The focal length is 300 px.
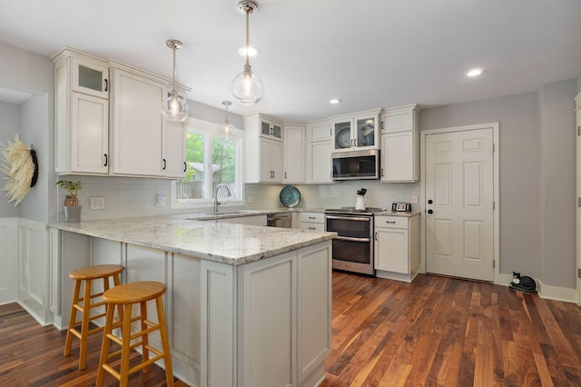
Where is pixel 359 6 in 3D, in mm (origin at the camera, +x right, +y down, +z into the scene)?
(454, -1220, 1932)

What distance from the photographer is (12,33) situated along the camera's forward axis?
7.32 ft

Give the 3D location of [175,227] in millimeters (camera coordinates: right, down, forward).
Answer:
(-894, 265, 2301)

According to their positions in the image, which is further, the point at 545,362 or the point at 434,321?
the point at 434,321

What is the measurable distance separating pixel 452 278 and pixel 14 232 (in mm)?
5252

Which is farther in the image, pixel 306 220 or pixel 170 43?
pixel 306 220

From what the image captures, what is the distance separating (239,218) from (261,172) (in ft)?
3.42

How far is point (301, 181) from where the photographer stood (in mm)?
5047

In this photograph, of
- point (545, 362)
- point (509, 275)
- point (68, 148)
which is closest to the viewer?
point (545, 362)

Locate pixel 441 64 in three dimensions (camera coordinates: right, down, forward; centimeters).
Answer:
(142, -121, 277)

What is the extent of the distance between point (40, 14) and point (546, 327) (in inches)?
181

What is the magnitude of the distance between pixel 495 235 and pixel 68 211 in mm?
4721

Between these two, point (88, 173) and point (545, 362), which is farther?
point (88, 173)

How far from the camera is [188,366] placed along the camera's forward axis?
1801 mm

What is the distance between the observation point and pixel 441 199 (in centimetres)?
414

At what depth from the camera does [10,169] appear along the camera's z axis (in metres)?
2.81

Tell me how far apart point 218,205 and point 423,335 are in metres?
2.89

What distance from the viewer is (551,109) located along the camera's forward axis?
10.7ft

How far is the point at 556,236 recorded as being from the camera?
324 centimetres

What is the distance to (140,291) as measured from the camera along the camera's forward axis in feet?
5.46

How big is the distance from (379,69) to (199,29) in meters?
1.70

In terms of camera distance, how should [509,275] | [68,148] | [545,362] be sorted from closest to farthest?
[545,362] → [68,148] → [509,275]

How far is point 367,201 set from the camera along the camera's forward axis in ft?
15.6
